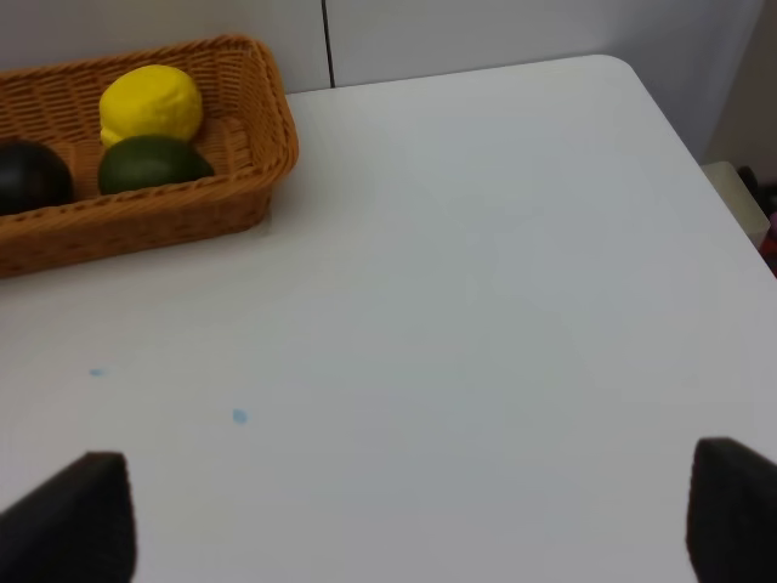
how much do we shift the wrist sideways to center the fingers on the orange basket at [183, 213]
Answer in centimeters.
Left by 13.8 centimeters.
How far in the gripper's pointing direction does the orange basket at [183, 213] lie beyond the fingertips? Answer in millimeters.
373 millimeters.
